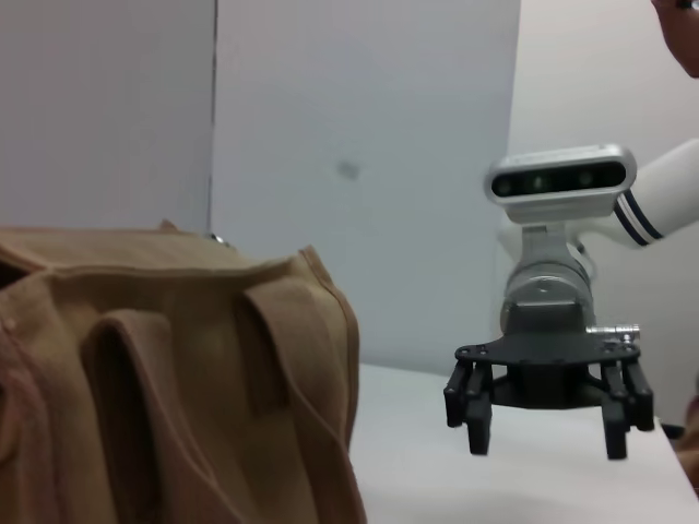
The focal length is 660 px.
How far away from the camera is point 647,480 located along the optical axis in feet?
2.029

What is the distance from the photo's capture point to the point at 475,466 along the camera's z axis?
0.635m

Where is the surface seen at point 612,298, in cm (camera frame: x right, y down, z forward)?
(82.2, 10.3, 204.2)

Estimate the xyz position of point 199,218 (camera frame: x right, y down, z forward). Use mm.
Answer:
(-203, -66, 946)

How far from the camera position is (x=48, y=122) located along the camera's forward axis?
62.6 centimetres

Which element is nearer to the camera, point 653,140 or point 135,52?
point 135,52

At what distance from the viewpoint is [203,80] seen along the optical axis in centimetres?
92.2

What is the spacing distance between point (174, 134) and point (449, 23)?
0.384m

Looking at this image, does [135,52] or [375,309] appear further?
[375,309]

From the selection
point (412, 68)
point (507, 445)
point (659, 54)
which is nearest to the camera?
point (507, 445)

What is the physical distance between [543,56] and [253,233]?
4.014 feet

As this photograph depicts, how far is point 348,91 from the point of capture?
91.3 centimetres

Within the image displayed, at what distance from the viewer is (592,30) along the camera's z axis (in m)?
1.806

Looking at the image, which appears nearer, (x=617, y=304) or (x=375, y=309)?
(x=375, y=309)

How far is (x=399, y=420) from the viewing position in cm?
74.2

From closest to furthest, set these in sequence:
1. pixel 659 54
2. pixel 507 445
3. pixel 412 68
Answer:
1. pixel 507 445
2. pixel 412 68
3. pixel 659 54

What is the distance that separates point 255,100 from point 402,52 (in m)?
0.217

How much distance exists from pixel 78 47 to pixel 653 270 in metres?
1.804

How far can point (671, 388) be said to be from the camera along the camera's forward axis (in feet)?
6.726

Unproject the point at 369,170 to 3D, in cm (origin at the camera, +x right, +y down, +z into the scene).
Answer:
(3.8, -13.1, 92.1)

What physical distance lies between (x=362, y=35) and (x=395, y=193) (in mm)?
217

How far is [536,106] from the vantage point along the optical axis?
6.127ft

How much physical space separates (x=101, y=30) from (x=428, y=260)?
1.617 feet
